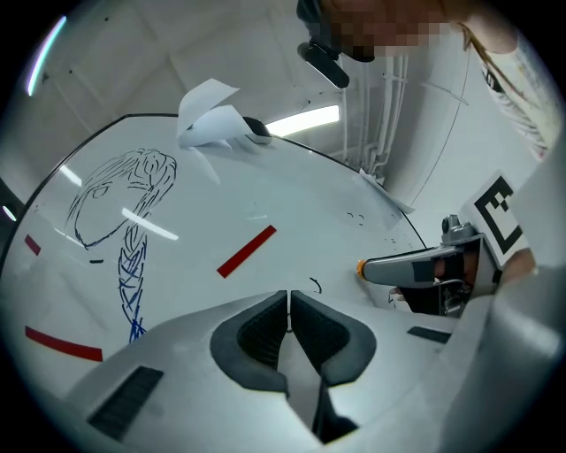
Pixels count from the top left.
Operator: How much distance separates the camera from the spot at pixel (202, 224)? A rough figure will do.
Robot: Seen from the camera, the spot at pixel (202, 224) lies at a depth of 0.13 metres.
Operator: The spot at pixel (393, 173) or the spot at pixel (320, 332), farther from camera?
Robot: When the spot at pixel (393, 173) and the spot at pixel (320, 332) are compared by camera distance, the farther is the spot at pixel (393, 173).
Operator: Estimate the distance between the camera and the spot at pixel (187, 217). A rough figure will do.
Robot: The spot at pixel (187, 217) lies at roughly 0.12 metres from the camera.
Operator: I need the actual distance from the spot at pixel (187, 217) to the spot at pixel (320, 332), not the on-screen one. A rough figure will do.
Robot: Going straight from the spot at pixel (187, 217) to the spot at pixel (320, 332) covers 0.16 metres.
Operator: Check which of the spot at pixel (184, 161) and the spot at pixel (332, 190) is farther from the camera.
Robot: Looking at the spot at pixel (184, 161) and the spot at pixel (332, 190), the one further back is the spot at pixel (332, 190).
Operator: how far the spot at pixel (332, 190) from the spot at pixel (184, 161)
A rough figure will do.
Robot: Measured point to point, the spot at pixel (332, 190) and the spot at pixel (184, 161) are 0.31 metres apart.
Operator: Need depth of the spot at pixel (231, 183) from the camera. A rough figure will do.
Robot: In camera coordinates, the spot at pixel (231, 183) has a depth of 0.18 metres.
